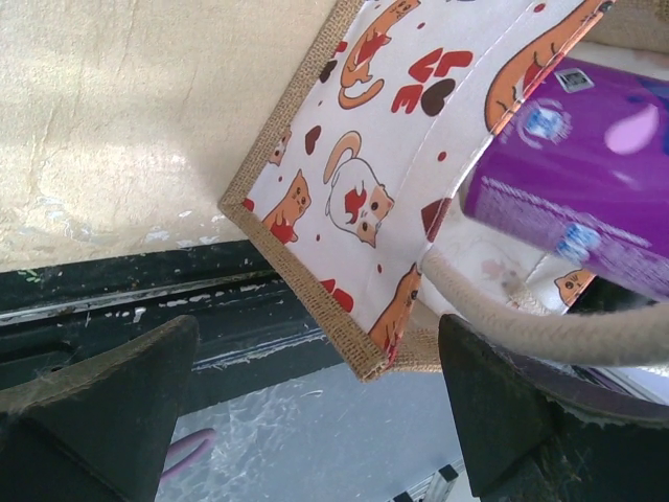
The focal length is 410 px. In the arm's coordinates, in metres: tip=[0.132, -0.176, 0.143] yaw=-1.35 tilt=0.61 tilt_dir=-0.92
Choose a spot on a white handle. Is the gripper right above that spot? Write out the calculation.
White handle: pixel (632, 337)
Spot straight below the gripper: (202, 190)
Gap right in the picture: about 0.012 m
Gap up in the picture: about 0.056 m (measured parallel to the ground, though from here the point appears below the landing spot)
Picture right, in the arm's axes = (cos(yaw), sin(yaw)) = (cos(-1.35), sin(-1.35)) = (0.219, -0.976)
Picture up, in the arm's axes = (-sin(yaw), cos(yaw)) = (0.976, 0.219)
Move = gap right * picture right + gap up * picture up = 0.012 * (0.219, -0.976) + 0.056 * (0.976, 0.219) = (0.057, 0.001) m
Target = tip + move = (0.132, -0.176) + (0.057, 0.001) = (0.189, -0.175) m
Distance to move = sqrt(0.057^2 + 0.001^2) = 0.057 m
Lined up (within 0.02 m)? 0.057 >= 0.02, so no
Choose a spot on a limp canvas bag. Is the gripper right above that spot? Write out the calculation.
Limp canvas bag: pixel (402, 89)
Spot straight below the gripper: (202, 190)
Gap right in the picture: about 0.065 m
Gap up in the picture: about 0.067 m
Picture right, in the arm's axes = (cos(yaw), sin(yaw)) = (cos(-1.35), sin(-1.35)) = (0.219, -0.976)
Picture up, in the arm's axes = (-sin(yaw), cos(yaw)) = (0.976, 0.219)
Move = gap right * picture right + gap up * picture up = 0.065 * (0.219, -0.976) + 0.067 * (0.976, 0.219) = (0.080, -0.049) m
Target = tip + move = (0.132, -0.176) + (0.080, -0.049) = (0.212, -0.225) m
Distance to move = sqrt(0.080^2 + (-0.049)^2) = 0.094 m
Lined up (within 0.02 m)? 0.094 >= 0.02, so no
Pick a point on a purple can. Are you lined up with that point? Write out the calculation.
Purple can: pixel (572, 178)
Spot straight below the gripper: (202, 190)
Gap right in the picture: about 0.074 m
Gap up in the picture: about 0.053 m
Picture right, in the arm's axes = (cos(yaw), sin(yaw)) = (cos(-1.35), sin(-1.35)) = (0.219, -0.976)
Picture up, in the arm's axes = (-sin(yaw), cos(yaw)) = (0.976, 0.219)
Move = gap right * picture right + gap up * picture up = 0.074 * (0.219, -0.976) + 0.053 * (0.976, 0.219) = (0.068, -0.061) m
Target = tip + move = (0.132, -0.176) + (0.068, -0.061) = (0.200, -0.237) m
Distance to move = sqrt(0.068^2 + (-0.061)^2) = 0.091 m
Lined up (within 0.02 m)? 0.091 >= 0.02, so no
